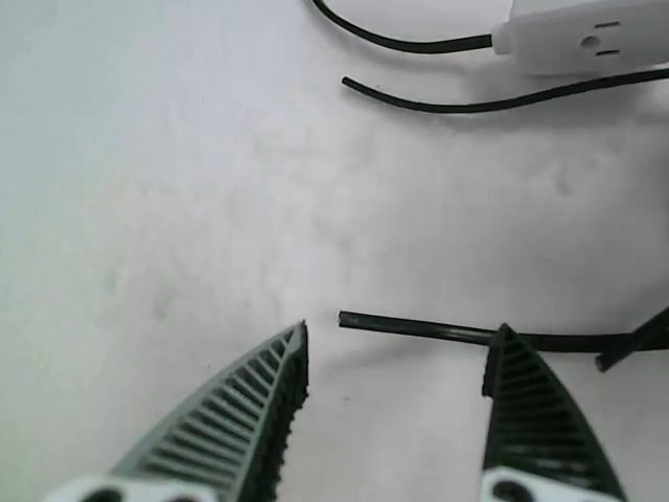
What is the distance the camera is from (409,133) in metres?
0.18

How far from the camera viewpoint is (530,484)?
73 millimetres

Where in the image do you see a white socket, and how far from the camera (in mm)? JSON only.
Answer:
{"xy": [585, 32], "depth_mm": 148}

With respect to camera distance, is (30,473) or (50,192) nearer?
(30,473)

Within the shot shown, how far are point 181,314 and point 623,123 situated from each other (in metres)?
0.17

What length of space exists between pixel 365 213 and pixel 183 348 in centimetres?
8.9

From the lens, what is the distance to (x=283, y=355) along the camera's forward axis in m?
0.11

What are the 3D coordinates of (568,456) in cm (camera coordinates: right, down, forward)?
(3.9, 3.4, 7.9)

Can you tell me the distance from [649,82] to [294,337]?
146mm

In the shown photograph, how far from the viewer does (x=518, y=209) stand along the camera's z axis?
0.16m

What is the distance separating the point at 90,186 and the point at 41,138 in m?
0.05

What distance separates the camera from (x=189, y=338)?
18.6cm

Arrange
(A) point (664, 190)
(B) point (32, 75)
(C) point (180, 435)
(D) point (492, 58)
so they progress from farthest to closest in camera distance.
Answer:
(B) point (32, 75) > (D) point (492, 58) > (A) point (664, 190) > (C) point (180, 435)

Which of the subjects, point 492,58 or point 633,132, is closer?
point 633,132

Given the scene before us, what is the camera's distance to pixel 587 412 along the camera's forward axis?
0.450 ft

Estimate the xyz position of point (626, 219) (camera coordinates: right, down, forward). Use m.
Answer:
(0.092, -0.010, 0.149)

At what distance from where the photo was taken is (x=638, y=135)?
15.5 centimetres

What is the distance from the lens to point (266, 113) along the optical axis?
0.21 metres
